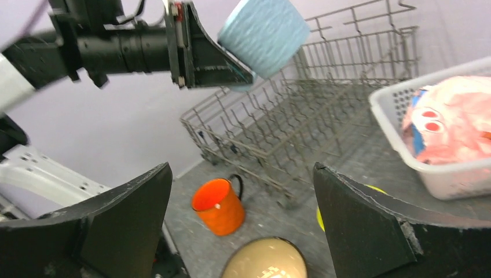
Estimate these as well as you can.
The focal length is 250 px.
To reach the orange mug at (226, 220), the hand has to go left.
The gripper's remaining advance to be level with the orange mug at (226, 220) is 11 centimeters.
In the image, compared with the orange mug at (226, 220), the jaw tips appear higher.
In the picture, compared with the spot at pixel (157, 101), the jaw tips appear lower.
